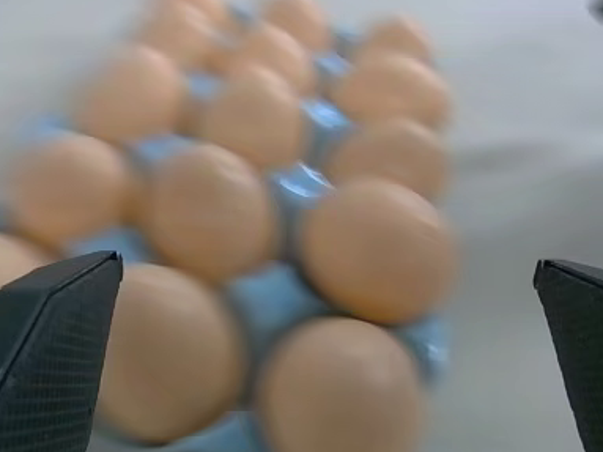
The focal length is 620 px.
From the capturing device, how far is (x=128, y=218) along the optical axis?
0.180m

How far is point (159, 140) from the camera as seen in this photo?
200 mm

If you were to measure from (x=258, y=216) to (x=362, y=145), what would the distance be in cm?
5.1

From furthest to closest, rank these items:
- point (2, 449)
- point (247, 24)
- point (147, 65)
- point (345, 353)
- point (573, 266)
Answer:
point (247, 24), point (147, 65), point (345, 353), point (573, 266), point (2, 449)

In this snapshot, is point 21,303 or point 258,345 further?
point 258,345

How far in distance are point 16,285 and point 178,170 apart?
0.099m

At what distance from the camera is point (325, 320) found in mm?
157

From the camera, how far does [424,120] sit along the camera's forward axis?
9.60 inches

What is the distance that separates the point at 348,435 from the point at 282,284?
48mm

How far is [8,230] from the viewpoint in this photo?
16.8 cm

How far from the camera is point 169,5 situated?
26.2cm

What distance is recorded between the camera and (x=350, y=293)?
0.528 ft

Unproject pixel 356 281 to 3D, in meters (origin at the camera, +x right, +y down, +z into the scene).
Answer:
(0.014, 0.014, 0.160)

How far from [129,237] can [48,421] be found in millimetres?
109

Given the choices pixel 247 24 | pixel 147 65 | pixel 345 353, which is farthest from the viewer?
pixel 247 24

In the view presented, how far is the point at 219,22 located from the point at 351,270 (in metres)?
0.154

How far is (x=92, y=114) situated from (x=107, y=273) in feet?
0.407

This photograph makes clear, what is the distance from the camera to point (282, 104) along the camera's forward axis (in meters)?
0.215

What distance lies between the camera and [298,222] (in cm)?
18.3

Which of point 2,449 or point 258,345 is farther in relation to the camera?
point 258,345

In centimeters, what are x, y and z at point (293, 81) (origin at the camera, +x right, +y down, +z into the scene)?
(-0.4, -5.6, 24.2)

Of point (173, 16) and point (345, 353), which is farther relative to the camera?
point (173, 16)

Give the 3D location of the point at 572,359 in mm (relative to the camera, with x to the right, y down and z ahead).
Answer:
(40, 20, 92)
